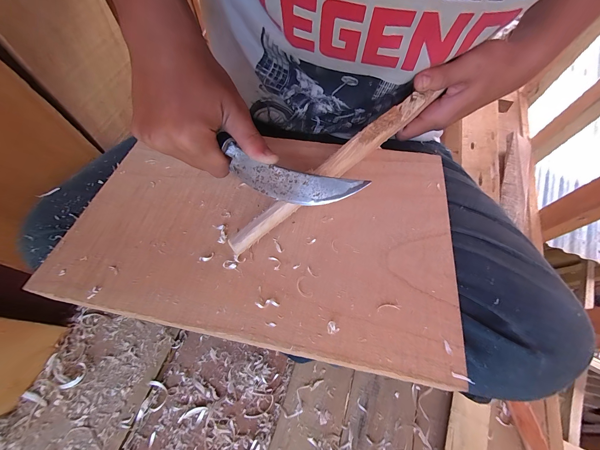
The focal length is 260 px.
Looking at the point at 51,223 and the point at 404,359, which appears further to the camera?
the point at 51,223

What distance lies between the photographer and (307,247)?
0.216 meters

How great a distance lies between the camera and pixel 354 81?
25.8cm

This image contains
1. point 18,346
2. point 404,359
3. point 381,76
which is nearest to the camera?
point 404,359

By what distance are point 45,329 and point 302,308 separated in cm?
39.5

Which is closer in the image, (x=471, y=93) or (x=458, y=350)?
(x=458, y=350)

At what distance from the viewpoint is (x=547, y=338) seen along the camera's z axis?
0.183m

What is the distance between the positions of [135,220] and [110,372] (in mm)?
278

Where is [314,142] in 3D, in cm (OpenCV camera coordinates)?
(1.5, -8.8, 27.8)

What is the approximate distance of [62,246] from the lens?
22.3 centimetres

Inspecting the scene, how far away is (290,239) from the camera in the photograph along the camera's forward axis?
221 millimetres

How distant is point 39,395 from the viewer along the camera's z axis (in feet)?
1.164

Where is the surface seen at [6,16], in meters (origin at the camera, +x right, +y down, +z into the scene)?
(-0.271, -0.192, 0.239)

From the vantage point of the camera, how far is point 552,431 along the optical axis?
35.1 centimetres

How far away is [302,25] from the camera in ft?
0.709

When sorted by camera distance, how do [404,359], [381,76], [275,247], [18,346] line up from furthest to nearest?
[18,346] → [381,76] → [275,247] → [404,359]

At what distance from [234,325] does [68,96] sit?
338 mm

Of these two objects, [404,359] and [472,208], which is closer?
[404,359]

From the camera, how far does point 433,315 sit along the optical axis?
0.184 meters

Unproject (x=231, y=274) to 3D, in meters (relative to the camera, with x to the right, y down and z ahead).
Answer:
(-0.054, 0.039, 0.206)

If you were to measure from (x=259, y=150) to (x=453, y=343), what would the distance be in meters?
0.190

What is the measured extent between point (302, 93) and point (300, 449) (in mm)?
442

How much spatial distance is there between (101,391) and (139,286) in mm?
280
